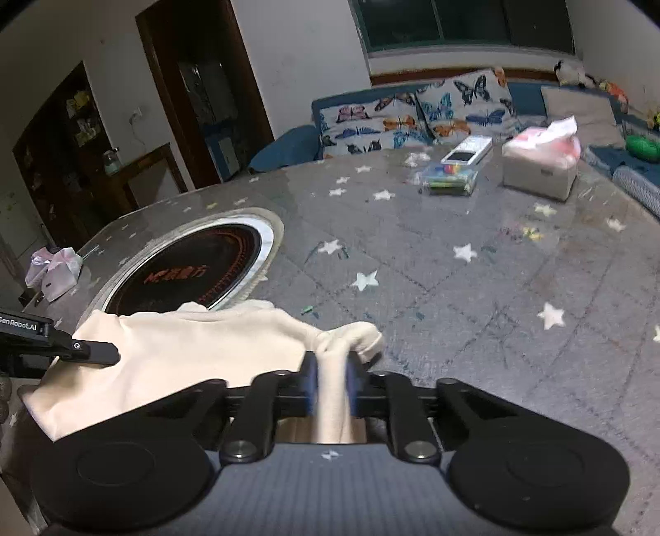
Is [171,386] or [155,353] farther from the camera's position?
[155,353]

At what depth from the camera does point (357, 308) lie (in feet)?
0.718

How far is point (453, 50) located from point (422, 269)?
251.6cm

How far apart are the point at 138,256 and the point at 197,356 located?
365 millimetres

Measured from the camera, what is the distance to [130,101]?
1928 mm

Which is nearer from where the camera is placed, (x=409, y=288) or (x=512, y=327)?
(x=512, y=327)

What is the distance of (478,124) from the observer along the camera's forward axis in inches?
58.33

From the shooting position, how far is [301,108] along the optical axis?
190.8 centimetres

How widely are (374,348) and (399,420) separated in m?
0.099

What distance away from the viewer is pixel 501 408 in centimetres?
6.7

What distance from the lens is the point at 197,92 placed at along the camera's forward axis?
3.101 meters

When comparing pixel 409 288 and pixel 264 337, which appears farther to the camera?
pixel 409 288

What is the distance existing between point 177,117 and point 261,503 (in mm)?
2791

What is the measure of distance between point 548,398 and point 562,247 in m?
0.153

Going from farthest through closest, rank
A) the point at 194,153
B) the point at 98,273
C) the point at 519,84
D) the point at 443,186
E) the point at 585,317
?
the point at 194,153
the point at 519,84
the point at 98,273
the point at 443,186
the point at 585,317

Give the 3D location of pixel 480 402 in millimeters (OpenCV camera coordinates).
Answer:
(42, 33, 74)

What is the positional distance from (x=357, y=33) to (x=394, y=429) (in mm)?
2236

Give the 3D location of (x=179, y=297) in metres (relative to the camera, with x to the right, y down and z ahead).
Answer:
(-0.165, 0.014, 0.305)

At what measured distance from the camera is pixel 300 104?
189.2 cm

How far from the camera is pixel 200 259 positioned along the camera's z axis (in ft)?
1.190

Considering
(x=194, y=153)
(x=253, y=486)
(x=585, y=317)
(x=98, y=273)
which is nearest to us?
(x=253, y=486)

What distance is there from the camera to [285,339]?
6.90 inches

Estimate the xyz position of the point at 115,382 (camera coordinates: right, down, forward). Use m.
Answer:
(-0.149, 0.068, 0.165)
